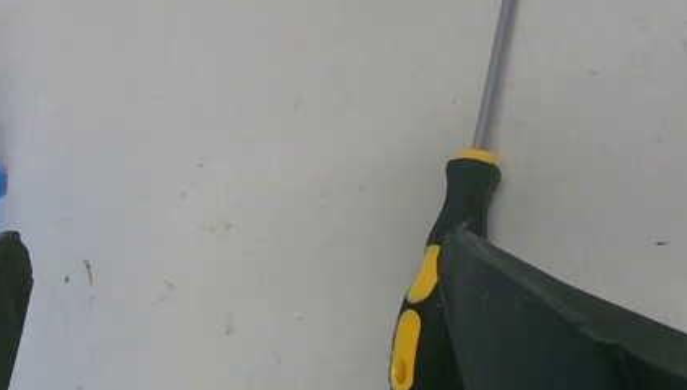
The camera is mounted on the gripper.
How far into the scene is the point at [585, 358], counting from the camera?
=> 3.7 inches
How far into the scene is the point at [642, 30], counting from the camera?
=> 11.1 inches
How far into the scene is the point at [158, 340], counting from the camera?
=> 12.9 inches
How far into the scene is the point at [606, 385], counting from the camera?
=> 3.5 inches
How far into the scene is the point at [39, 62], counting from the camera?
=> 17.4 inches
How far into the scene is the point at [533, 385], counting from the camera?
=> 4.3 inches
